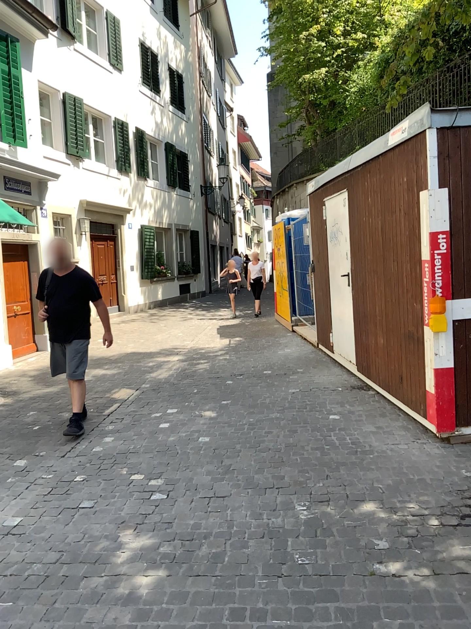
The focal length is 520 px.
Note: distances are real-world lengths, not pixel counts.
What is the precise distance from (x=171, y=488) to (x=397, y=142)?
3088 millimetres

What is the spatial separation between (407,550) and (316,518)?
55cm

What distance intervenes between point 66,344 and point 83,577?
2702 mm

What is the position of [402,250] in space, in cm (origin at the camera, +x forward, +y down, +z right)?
(441, -52, 140)

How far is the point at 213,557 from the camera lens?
2.69 m

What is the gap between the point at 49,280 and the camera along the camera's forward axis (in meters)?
4.86

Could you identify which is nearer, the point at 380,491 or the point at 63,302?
the point at 380,491

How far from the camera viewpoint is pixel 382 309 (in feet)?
16.1

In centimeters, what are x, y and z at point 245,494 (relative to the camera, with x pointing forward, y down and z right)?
(338, 117, 6)

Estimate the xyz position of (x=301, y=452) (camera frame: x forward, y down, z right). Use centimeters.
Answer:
(400, 106, 50)

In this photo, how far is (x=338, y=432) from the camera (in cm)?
435

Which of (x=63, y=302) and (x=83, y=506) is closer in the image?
(x=83, y=506)

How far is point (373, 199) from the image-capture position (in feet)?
15.8

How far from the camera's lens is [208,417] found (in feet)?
16.4

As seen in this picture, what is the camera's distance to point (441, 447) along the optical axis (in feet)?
12.7

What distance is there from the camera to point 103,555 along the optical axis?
9.14 feet

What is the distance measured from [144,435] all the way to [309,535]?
2.17 meters

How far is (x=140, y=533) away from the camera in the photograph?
2982 mm

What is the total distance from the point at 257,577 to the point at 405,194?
10.2ft

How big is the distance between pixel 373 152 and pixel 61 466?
358 centimetres
